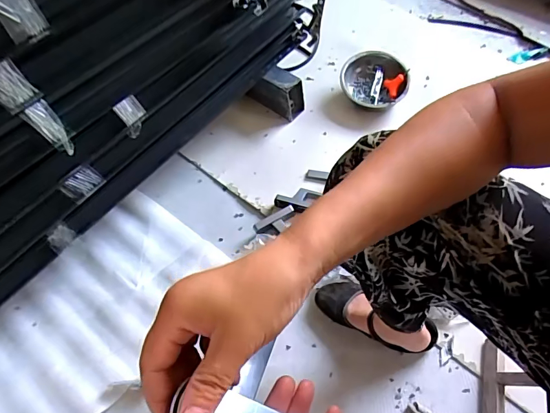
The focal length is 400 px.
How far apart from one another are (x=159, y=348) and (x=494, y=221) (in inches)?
11.59

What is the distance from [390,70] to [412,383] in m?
0.85

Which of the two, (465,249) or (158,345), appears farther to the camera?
(465,249)

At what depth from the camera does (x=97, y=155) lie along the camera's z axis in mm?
815

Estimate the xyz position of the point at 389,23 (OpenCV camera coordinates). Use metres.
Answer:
(0.372, -0.572, 1.307)

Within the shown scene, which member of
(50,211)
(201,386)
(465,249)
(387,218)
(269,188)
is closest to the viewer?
(201,386)

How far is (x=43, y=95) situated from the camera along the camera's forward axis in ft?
2.31

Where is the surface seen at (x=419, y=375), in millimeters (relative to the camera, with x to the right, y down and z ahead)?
(283, 332, 711)

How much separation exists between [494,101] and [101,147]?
700 mm

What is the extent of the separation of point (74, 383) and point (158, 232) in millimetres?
351

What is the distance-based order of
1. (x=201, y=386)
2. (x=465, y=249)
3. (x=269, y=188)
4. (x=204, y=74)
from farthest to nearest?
(x=269, y=188)
(x=204, y=74)
(x=465, y=249)
(x=201, y=386)

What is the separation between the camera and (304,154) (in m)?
1.07

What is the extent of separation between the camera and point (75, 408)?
78.4cm

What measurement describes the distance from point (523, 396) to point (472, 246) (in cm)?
50.9

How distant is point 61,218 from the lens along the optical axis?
844 mm

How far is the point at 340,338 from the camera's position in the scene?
0.77 meters

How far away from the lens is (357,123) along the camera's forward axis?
110.0 cm

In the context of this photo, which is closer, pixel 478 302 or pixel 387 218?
pixel 387 218

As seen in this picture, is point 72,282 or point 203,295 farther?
point 72,282

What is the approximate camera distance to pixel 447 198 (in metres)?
0.31

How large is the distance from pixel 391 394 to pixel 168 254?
1.873ft

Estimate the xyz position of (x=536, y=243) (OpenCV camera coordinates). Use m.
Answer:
(0.246, 0.034, 0.339)

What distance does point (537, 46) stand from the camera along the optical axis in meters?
1.14
